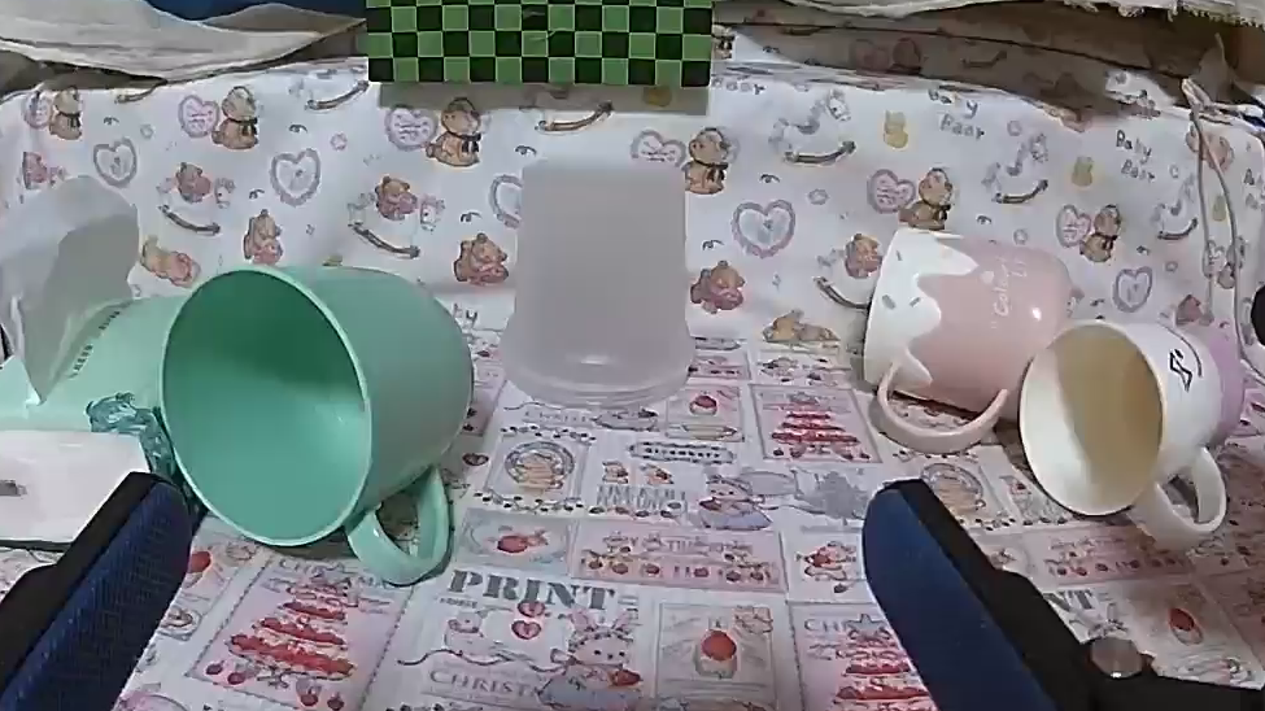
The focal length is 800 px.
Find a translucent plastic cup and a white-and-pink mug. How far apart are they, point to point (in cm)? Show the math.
Translucent plastic cup: pixel (597, 287), depth ≈ 37.2 cm
White-and-pink mug: pixel (1122, 410), depth ≈ 27.2 cm
Offset across the image ≈ 23.5 cm
Depth offset = 37.2 - 27.2 = 10.0 cm
Total distance = sqrt(offset across the image^2 + depth offset^2) = sqrt(23.5^2 + 10.0^2) = 25.5 cm
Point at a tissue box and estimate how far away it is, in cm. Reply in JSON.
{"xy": [46, 436], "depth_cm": 24.0}
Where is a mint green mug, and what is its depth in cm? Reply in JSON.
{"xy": [318, 404], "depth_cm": 30.1}
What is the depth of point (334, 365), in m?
0.30
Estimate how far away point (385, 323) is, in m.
0.25
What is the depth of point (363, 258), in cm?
45.2
